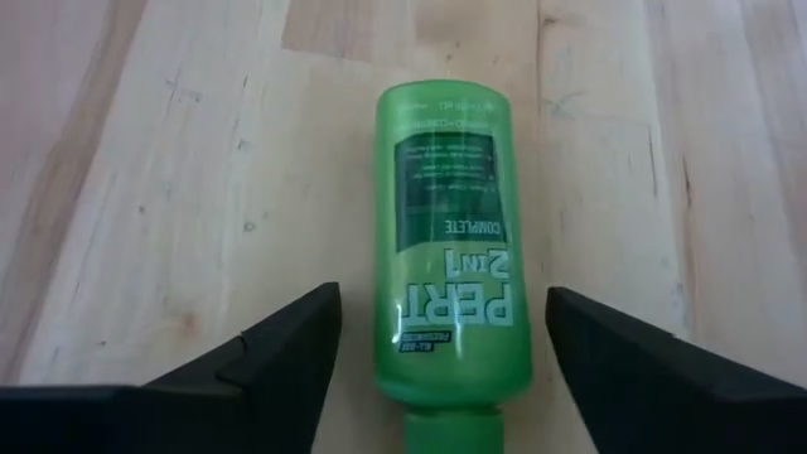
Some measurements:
**wrist camera vertical offset from the gripper axis to the green bottle seen at (453, 254)**
20 millimetres up

